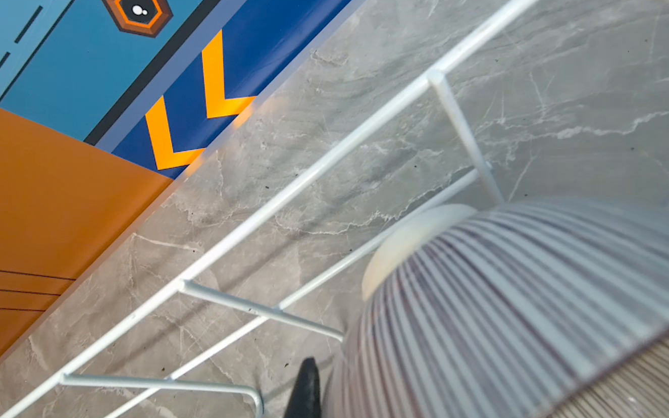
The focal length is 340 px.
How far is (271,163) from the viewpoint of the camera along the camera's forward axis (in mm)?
290

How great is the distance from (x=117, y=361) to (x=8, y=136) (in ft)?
0.689

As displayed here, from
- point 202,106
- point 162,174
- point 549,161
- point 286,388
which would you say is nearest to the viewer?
point 549,161

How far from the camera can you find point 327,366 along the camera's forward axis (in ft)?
0.710

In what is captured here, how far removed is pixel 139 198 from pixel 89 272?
10.7 centimetres

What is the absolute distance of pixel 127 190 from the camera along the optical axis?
1.261 feet

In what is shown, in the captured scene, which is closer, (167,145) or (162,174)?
(167,145)

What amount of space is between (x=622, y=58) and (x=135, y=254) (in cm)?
42.2

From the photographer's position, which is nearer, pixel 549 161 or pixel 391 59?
pixel 549 161

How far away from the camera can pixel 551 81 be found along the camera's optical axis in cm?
18.7

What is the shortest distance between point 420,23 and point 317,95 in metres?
0.096

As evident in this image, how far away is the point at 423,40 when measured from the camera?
0.786 feet

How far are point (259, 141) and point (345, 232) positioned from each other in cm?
12.7

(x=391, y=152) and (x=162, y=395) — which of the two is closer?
(x=391, y=152)

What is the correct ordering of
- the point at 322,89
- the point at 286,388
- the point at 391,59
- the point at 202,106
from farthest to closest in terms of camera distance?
the point at 202,106 > the point at 322,89 > the point at 391,59 > the point at 286,388

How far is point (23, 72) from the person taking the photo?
0.260 m

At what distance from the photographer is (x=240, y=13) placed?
291mm

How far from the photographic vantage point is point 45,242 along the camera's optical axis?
1.290 feet

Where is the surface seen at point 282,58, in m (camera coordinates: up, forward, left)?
(0.146, 0.338, 0.053)

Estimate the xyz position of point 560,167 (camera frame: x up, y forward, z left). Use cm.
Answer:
(2.1, 17.5, -11.7)

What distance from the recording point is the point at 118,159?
1.155 ft

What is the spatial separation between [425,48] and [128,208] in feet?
1.207

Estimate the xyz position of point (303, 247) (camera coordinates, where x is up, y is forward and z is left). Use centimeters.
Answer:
(-2.5, 24.9, 2.3)
